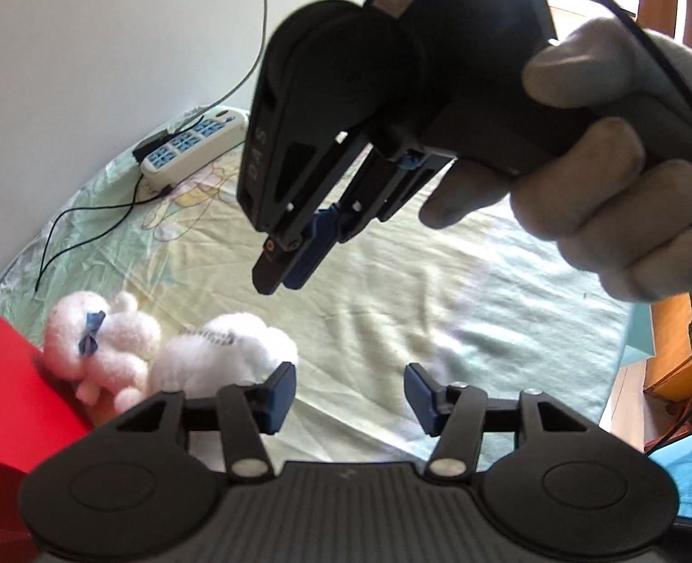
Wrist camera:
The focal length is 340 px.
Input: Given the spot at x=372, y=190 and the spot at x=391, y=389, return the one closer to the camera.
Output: the spot at x=372, y=190
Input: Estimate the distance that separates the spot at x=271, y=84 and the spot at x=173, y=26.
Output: approx. 27.6 in
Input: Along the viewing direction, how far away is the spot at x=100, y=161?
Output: approx. 20.1 in
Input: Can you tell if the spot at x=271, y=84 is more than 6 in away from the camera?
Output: no
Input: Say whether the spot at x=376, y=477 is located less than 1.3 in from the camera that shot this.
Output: no
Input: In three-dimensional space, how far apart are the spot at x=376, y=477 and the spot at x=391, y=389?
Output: approx. 6.4 in
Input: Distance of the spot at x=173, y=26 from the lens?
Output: approx. 18.8 in
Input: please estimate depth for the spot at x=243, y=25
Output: approx. 23.4 in
